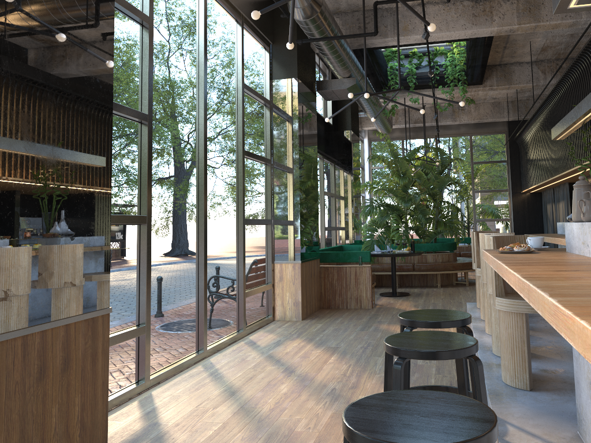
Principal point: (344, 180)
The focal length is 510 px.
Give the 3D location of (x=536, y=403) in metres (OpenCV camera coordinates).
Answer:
(1.13, 1.31, 3.01)

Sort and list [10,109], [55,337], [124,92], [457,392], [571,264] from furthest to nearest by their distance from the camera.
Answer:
1. [124,92]
2. [457,392]
3. [55,337]
4. [10,109]
5. [571,264]

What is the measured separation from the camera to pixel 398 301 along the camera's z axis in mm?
8251

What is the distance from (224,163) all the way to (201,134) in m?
0.63

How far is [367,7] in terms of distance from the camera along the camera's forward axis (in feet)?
24.9

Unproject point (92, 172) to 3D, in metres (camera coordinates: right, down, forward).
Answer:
(-1.42, -0.04, 2.88)

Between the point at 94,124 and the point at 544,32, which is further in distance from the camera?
the point at 544,32

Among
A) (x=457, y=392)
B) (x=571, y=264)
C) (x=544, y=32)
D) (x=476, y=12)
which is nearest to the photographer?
(x=571, y=264)

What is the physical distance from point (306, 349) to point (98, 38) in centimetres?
346

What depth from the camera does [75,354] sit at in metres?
2.69

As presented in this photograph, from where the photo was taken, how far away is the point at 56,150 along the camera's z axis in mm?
2625

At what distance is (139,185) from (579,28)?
7.67 meters

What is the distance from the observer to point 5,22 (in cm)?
235

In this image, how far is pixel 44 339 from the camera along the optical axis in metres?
2.49

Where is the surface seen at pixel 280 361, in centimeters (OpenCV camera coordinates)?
(-58, 166, 467)

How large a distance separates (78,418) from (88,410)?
0.25ft

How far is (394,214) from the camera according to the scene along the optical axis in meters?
10.6

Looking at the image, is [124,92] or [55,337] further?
[124,92]

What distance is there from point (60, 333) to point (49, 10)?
165 cm

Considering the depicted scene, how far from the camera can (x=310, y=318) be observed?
22.6 ft

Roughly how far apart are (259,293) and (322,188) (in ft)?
12.1

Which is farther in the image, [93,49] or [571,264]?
[93,49]

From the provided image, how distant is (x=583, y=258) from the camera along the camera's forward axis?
2.17 m
